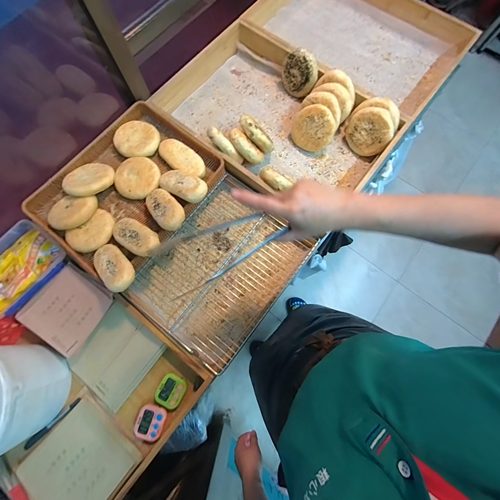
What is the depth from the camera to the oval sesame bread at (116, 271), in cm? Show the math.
Edge pixels: (99, 248), (126, 288)
Real size across the view ≈ 10.4 cm
Apparent size = √((126 - 99)² + (288 - 248)²) = 48 px
Focal length ≈ 240 px
Distance from the camera = focal length × real size / apparent size = 240 × 10.4 / 48 = 52.0 cm
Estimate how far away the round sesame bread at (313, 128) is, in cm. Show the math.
Edge pixels: (314, 104), (314, 152)
Real size across the view ≈ 13.1 cm
Apparent size = 152 - 104 = 48 px
Distance from the camera = focal length × real size / apparent size = 240 × 13.1 / 48 = 65.5 cm
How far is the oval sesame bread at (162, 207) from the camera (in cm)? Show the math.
Edge pixels: (151, 192), (179, 227)
Real size across the view ≈ 10.3 cm
Apparent size = √((179 - 151)² + (227 - 192)²) = 45 px
Distance from the camera = focal length × real size / apparent size = 240 × 10.3 / 45 = 54.9 cm
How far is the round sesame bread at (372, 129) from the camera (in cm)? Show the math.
Edge pixels: (369, 107), (369, 157)
Real size across the view ≈ 13.6 cm
Apparent size = 157 - 107 = 50 px
Distance from the camera = focal length × real size / apparent size = 240 × 13.6 / 50 = 65.3 cm
